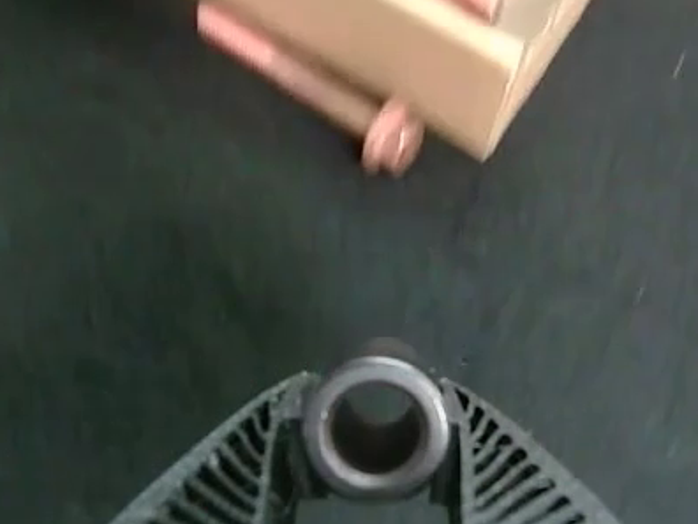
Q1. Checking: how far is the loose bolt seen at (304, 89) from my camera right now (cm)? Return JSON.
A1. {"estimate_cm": 23.4}

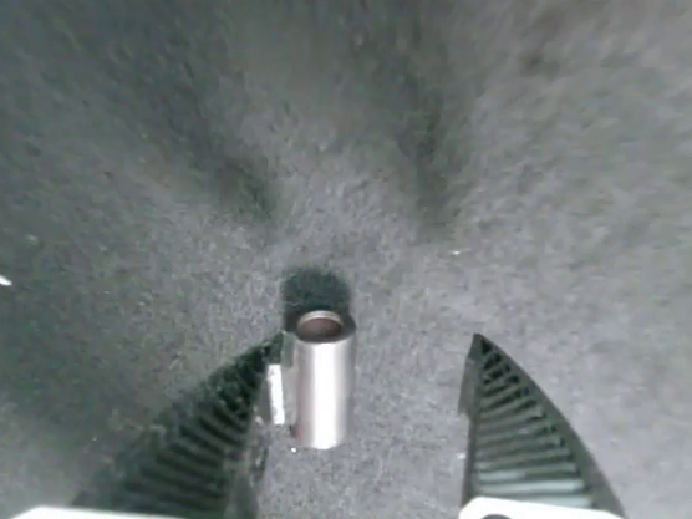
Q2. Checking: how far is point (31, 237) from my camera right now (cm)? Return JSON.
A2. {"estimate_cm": 14.4}

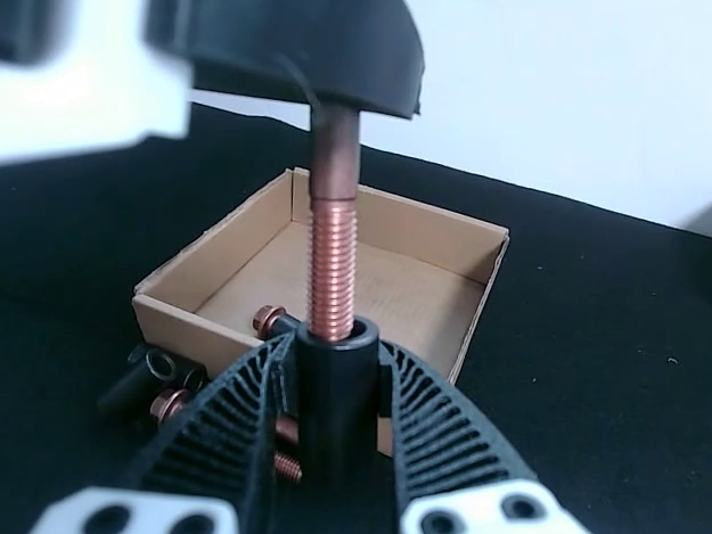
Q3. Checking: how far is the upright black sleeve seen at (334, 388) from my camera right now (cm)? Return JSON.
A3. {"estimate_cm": 11.4}

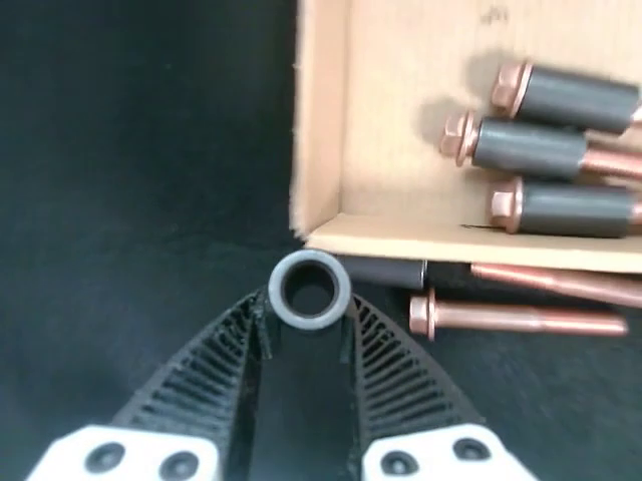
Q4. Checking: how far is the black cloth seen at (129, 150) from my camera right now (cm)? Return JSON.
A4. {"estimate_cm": 22.8}

